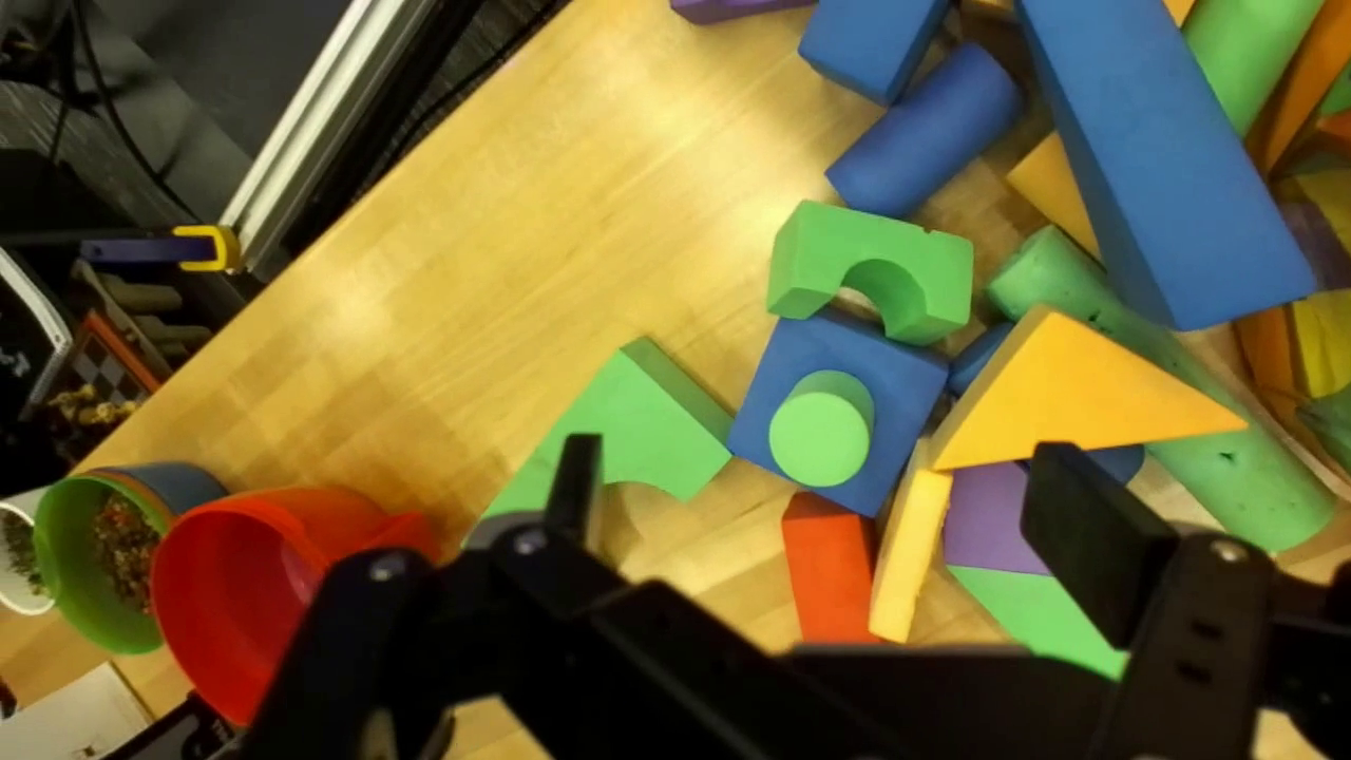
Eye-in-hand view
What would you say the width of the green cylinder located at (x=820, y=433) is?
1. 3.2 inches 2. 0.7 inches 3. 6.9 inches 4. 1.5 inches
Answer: 4
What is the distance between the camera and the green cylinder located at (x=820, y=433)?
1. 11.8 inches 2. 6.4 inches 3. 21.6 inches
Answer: 1
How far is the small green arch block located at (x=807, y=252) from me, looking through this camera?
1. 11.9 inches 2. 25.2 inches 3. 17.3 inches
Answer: 1
